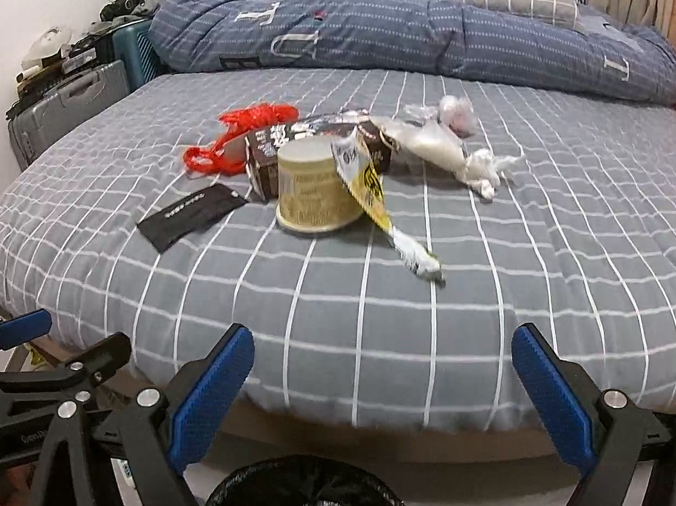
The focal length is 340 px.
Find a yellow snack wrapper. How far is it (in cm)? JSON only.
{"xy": [355, 167], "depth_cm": 27.8}
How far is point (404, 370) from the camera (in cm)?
20.7
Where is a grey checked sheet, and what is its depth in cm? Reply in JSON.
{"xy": [662, 267], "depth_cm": 26.9}
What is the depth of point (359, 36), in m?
0.78
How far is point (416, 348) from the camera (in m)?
0.21
